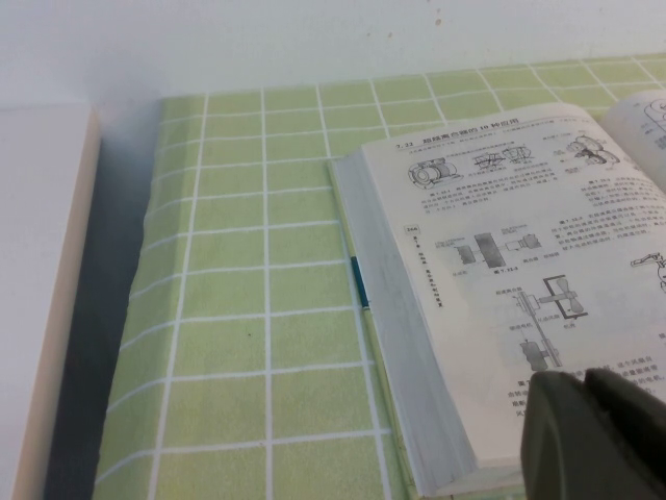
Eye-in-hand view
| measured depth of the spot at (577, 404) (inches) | 3.7 |
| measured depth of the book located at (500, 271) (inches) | 13.3 |
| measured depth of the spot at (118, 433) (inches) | 11.8 |
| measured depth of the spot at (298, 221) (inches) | 16.6 |
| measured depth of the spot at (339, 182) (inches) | 17.8 |
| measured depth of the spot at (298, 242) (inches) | 15.9 |
